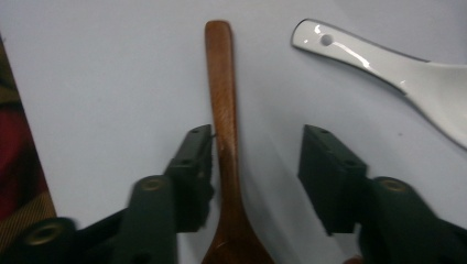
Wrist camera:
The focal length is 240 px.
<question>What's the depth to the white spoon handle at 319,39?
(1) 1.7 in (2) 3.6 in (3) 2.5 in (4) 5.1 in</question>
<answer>(4)</answer>
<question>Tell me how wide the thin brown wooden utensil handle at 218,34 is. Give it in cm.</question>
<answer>1.1 cm</answer>
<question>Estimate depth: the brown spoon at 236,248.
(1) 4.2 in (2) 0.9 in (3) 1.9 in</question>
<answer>(1)</answer>
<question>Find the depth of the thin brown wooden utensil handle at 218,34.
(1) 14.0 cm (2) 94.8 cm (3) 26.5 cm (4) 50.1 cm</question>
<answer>(1)</answer>
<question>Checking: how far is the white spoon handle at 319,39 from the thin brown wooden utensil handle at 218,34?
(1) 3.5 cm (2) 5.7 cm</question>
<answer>(2)</answer>
